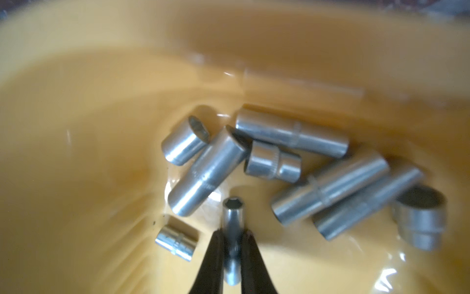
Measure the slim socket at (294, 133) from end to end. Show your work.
Real span ≈ 4.7 cm
Endpoints: (236, 120), (347, 146)
Apparent span = sqrt((347 - 236)^2 + (146 - 120)^2) = 114 px
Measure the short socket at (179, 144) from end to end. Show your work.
Real span ≈ 2.3 cm
Endpoints: (165, 157), (203, 125)
Apparent span = sqrt((203 - 165)^2 + (157 - 125)^2) = 50 px
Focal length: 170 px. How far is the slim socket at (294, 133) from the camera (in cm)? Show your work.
Depth = focal length * real span / apparent span = 170 * 4.7 / 114 = 7.0 cm
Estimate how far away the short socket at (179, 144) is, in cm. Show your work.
Depth = focal length * real span / apparent span = 170 * 2.3 / 50 = 7.8 cm
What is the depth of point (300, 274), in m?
0.10
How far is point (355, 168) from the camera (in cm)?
6.9
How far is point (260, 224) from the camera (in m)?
0.09
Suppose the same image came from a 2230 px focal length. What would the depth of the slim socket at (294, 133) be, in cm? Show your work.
Depth = focal length * real span / apparent span = 2230 * 4.7 / 114 = 91.9 cm
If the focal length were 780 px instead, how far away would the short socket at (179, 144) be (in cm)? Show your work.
Depth = focal length * real span / apparent span = 780 * 2.3 / 50 = 35.9 cm
